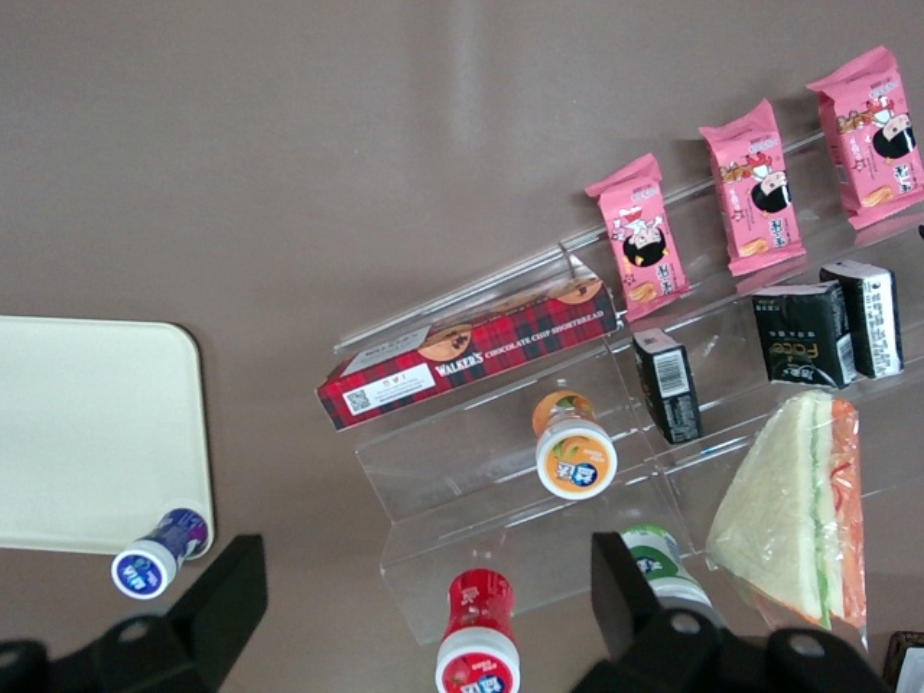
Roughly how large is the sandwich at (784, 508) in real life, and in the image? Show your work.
Actual size: about 12.8 cm
Edge pixels: (781, 405), (787, 609)
Size in pixels = sqrt((787 - 781)^2 + (609 - 405)^2) = 204 px
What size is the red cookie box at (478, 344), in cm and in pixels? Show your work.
Actual size: about 23.6 cm
Edge pixels: (322, 401), (607, 298)
Size in pixels = sqrt((607 - 322)^2 + (401 - 298)^2) = 303 px
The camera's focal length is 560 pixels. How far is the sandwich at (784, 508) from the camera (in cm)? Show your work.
Distance = focal length * actual size / size in pixels = 560 * 12.8 / 204 = 35.1 cm
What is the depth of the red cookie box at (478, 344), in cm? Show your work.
Distance = focal length * actual size / size in pixels = 560 * 23.6 / 303 = 43.6 cm
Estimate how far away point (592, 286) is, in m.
0.409
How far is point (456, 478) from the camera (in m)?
0.550
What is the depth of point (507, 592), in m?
0.422
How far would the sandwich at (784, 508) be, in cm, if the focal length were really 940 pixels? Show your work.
Distance = focal length * actual size / size in pixels = 940 * 12.8 / 204 = 59.0 cm
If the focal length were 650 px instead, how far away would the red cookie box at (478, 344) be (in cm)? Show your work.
Distance = focal length * actual size / size in pixels = 650 * 23.6 / 303 = 50.6 cm
